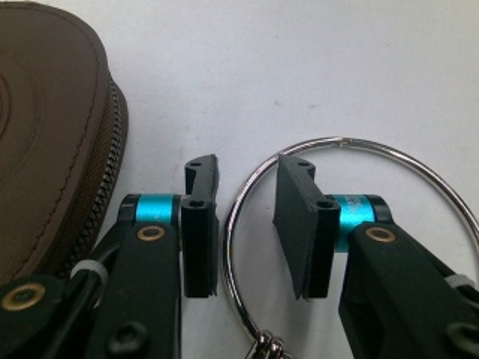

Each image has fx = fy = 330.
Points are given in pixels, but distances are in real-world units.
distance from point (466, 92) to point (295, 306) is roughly 11 centimeters
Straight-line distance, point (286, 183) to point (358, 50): 9 centimeters.
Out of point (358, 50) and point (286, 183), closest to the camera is point (286, 183).
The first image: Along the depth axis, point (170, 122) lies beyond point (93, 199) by 3 centimeters.
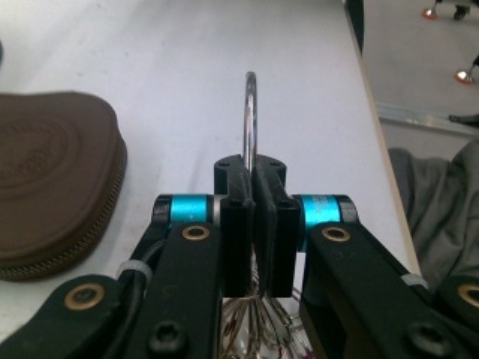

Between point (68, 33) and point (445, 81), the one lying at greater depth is point (445, 81).
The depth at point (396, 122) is 123 centimeters.
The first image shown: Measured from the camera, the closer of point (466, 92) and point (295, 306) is point (295, 306).
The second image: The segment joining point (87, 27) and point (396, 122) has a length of 119 centimeters.
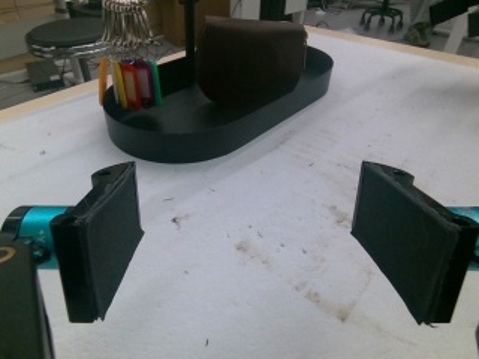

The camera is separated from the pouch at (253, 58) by 32 centimeters.
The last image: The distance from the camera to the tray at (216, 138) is 27 centimeters.
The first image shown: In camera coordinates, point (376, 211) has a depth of 8 centimeters.
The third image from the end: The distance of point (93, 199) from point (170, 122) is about 5 centimeters.
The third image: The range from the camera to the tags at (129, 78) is 30 centimeters.
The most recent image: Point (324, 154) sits 30 centimeters from the camera.
